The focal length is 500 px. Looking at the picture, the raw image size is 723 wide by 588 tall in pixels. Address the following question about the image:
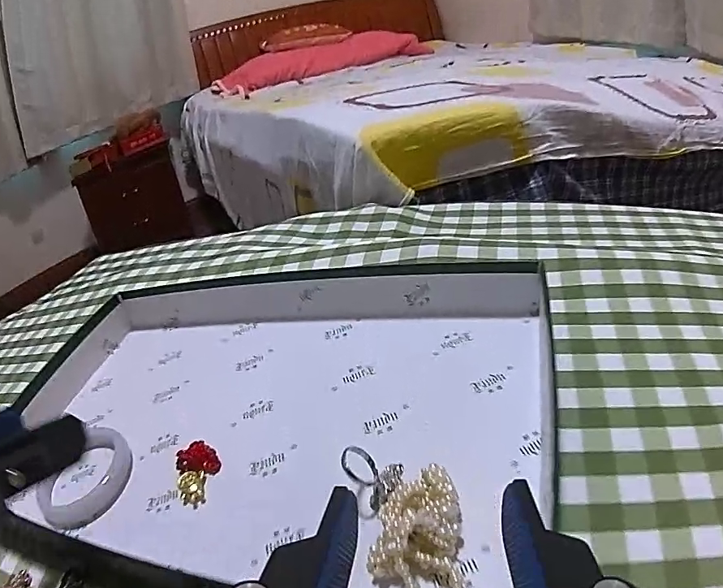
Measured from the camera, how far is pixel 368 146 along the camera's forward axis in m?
0.549

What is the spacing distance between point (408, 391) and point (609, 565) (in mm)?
138

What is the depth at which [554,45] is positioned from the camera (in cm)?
186.1

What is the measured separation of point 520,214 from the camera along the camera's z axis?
19.10 inches

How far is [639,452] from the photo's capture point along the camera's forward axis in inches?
7.48

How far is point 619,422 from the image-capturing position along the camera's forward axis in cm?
20.8

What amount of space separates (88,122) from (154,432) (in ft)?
7.809

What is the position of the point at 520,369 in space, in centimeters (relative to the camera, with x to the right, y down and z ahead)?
(8.5, 3.9, 25.4)

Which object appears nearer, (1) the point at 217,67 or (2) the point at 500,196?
(2) the point at 500,196

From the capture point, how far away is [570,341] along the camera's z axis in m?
0.268

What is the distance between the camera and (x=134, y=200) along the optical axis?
2.066 meters

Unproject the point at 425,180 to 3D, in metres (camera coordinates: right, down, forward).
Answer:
(0.073, -0.135, 0.577)

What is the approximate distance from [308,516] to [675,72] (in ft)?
4.456

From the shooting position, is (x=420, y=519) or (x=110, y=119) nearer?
(x=420, y=519)

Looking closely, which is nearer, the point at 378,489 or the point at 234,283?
the point at 378,489

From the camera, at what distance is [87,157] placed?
192.0cm

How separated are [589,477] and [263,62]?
226.9 cm
